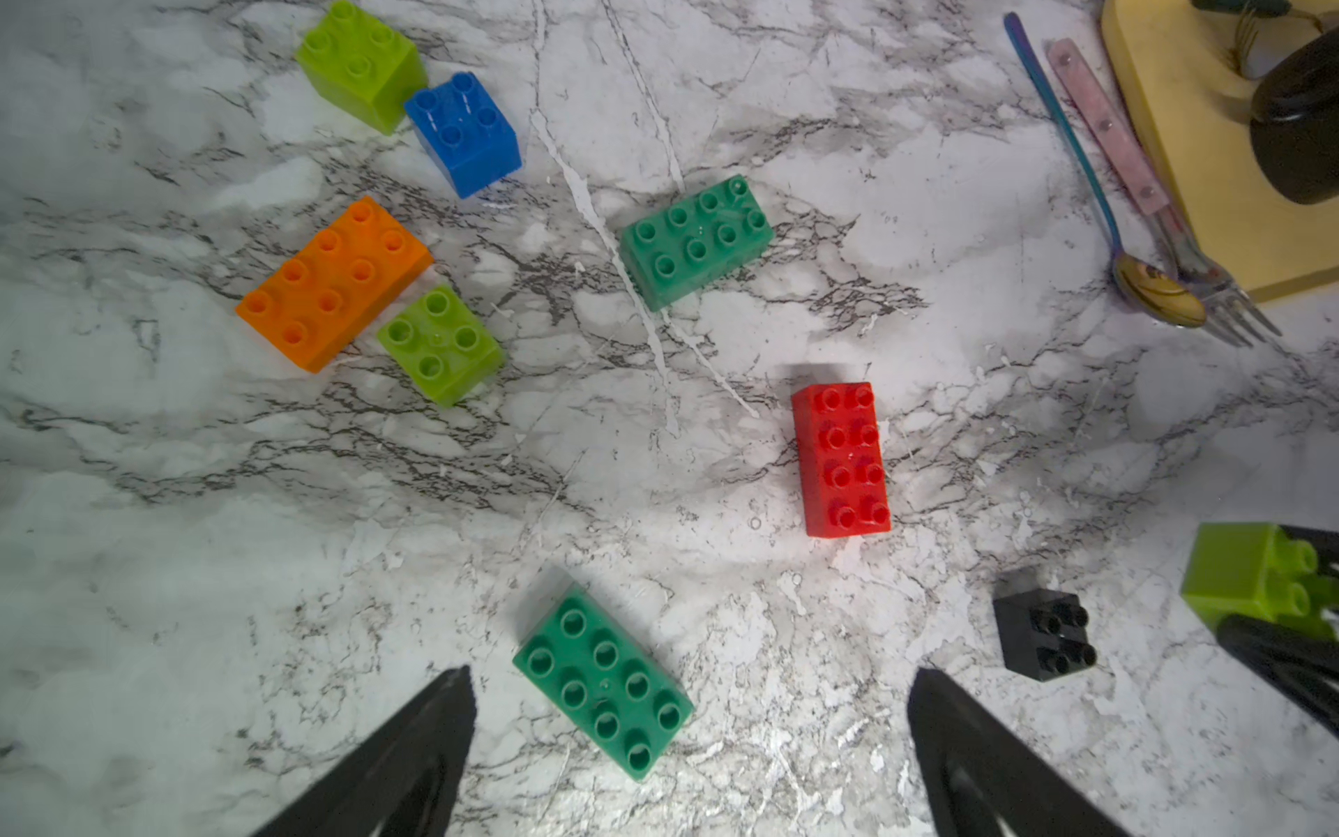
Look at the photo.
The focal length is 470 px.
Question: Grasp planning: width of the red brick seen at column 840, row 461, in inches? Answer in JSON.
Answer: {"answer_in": 1.4}

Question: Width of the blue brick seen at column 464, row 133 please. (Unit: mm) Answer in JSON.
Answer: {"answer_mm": 32}

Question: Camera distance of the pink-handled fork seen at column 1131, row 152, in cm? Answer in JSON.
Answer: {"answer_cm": 28.0}

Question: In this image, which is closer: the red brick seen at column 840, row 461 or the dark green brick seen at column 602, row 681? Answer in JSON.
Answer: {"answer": "dark green brick"}

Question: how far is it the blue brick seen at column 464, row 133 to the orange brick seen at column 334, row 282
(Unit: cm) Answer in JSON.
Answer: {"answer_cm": 7.4}

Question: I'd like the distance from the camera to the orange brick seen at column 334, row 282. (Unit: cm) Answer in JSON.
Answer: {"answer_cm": 17.8}

